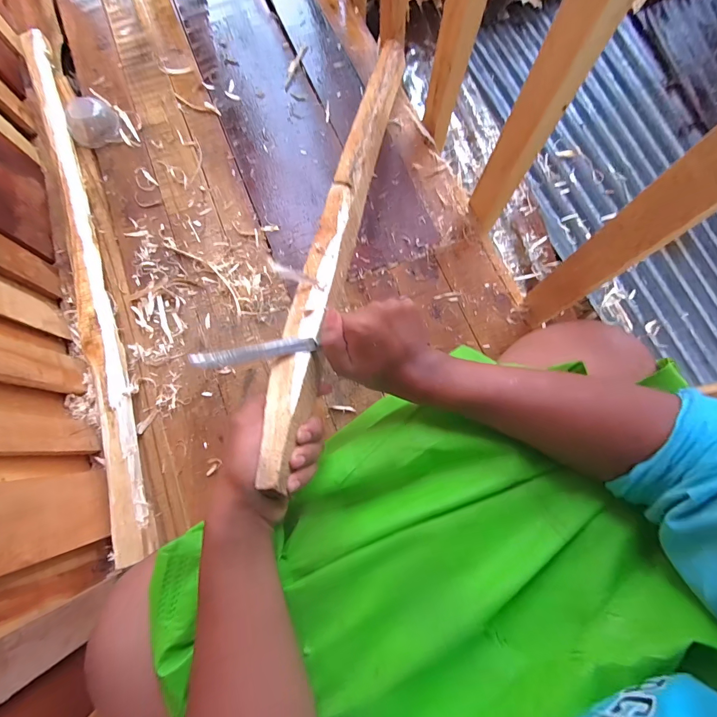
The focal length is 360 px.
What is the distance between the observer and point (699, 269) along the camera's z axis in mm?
1240

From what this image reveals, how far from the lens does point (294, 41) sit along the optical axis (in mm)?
723

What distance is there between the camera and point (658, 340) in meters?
1.219

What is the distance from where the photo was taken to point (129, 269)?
1.981 ft

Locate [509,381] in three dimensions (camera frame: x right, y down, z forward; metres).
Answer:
(0.139, 0.021, 0.339)

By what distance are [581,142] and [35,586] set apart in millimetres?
1769

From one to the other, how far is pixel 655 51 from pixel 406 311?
1.775m

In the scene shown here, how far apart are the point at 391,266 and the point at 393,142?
0.814 feet

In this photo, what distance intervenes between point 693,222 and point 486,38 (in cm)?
142.3

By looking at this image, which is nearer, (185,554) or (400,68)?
(185,554)

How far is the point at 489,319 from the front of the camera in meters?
0.588

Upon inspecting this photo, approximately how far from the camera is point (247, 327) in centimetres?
58.1

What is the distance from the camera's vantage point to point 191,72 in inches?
27.89

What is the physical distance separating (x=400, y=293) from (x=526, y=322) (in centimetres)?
20.9

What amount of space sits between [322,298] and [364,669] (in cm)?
33.5

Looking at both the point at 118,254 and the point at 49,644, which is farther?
the point at 118,254

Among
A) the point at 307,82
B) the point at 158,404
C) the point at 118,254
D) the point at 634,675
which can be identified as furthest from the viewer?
the point at 307,82

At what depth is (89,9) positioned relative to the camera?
0.756 metres

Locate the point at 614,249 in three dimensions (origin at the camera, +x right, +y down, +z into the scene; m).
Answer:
(0.289, -0.124, 0.414)

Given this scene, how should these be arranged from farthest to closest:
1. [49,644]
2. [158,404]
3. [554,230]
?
[554,230] → [158,404] → [49,644]

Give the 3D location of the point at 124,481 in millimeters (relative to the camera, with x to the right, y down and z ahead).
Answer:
(-314, 164, 478)

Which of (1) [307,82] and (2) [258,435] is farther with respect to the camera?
(1) [307,82]

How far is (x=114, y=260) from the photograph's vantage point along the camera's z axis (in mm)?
605
